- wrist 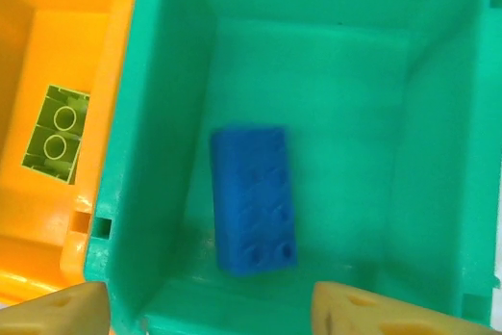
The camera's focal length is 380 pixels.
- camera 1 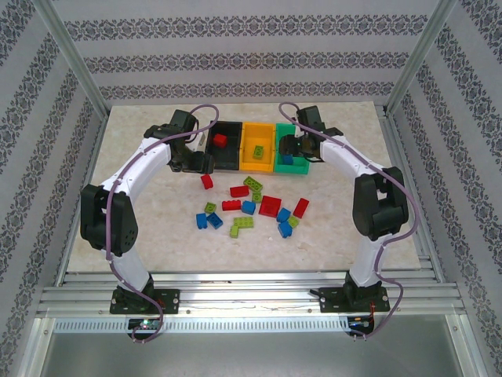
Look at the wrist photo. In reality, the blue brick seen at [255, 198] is 4 centimeters wide.
